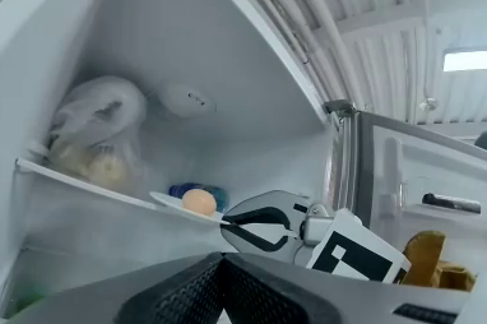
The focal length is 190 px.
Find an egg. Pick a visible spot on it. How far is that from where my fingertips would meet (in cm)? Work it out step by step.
Where the fingertips would meet: at (239, 247), depth ≈ 11.0 cm
Egg: at (199, 200), depth ≈ 28.3 cm
Forward = object depth − fingertip depth = 28.3 − 11.0 = 17.3 cm
Right of the fingertips ≈ -4.8 cm
Down from the fingertips ≈ 1.0 cm
Distance = √(forward² + right² + down²) = √(17.3² + (-4.8)² + 1.0²) = 18.0 cm
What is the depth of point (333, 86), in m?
1.663
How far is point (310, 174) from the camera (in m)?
0.361
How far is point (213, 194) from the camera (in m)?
0.443
